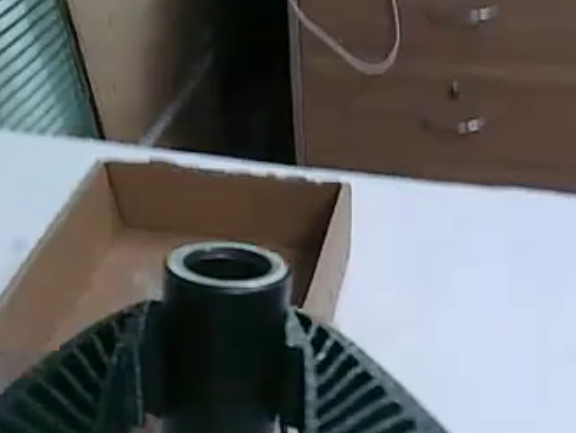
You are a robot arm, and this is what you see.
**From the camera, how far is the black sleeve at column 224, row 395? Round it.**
5 inches.

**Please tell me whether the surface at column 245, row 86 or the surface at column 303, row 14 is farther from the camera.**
The surface at column 245, row 86.

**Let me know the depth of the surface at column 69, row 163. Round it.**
22 inches.

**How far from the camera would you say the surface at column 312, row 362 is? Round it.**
5 inches.

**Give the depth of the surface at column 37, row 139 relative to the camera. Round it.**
23 inches.

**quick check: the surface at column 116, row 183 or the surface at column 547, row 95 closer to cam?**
The surface at column 116, row 183.

